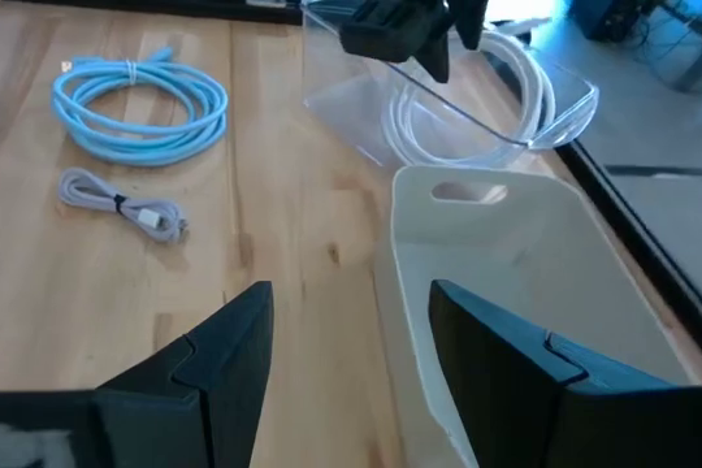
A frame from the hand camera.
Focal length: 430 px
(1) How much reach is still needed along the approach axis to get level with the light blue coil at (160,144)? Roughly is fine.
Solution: 10 in
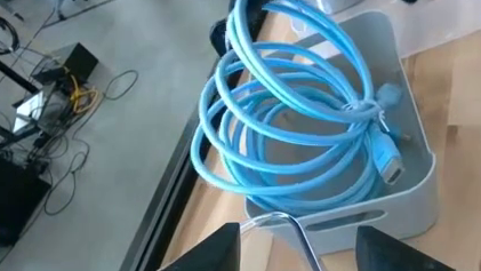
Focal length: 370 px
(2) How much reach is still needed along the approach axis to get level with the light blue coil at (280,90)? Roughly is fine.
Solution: 5 in
